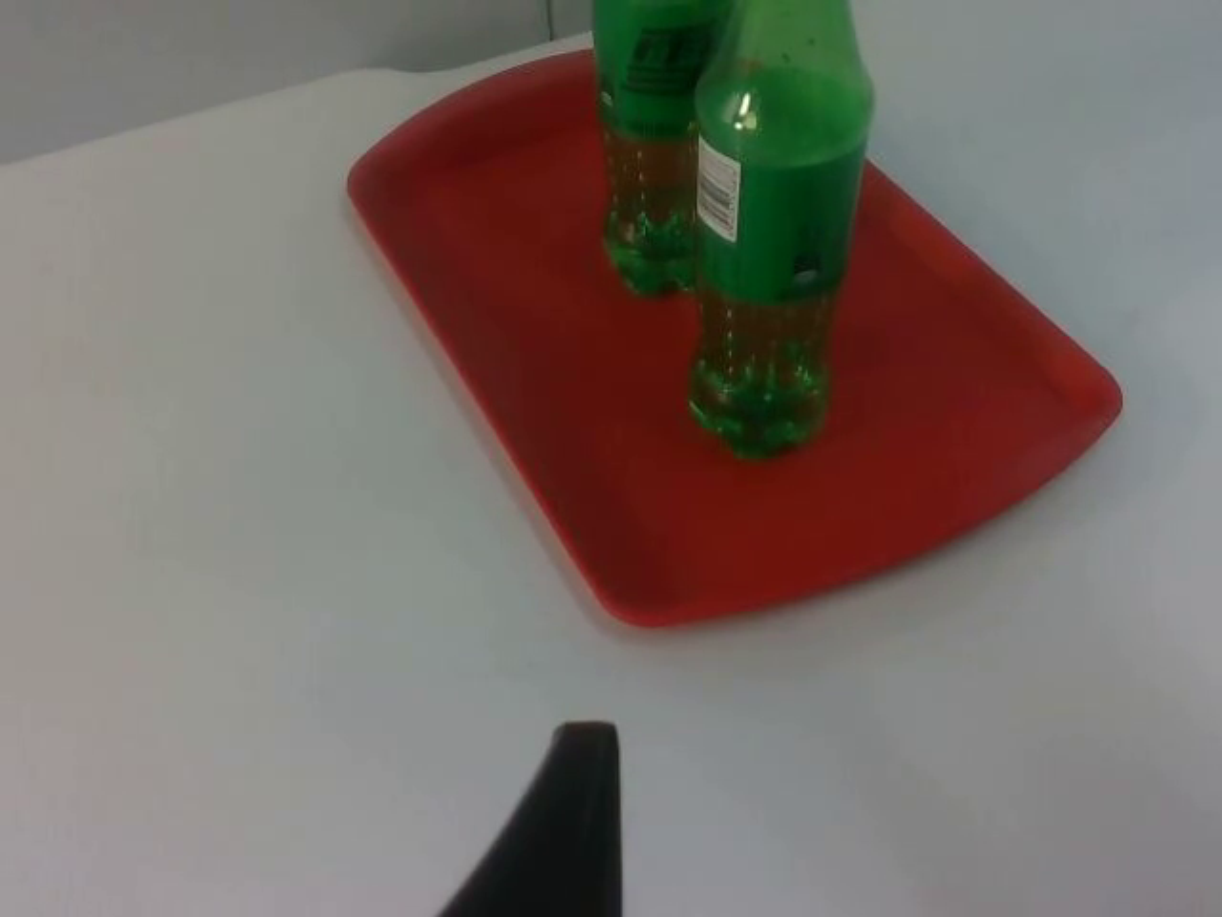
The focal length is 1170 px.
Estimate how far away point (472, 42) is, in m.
0.755
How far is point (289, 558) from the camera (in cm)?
48.8
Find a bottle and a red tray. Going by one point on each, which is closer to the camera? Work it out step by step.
Bottle: pixel (787, 90), depth ≈ 39.3 cm
Red tray: pixel (965, 402), depth ≈ 53.3 cm
Compare the depths: 39.3 < 53.3
Closer: bottle
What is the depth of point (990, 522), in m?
0.492
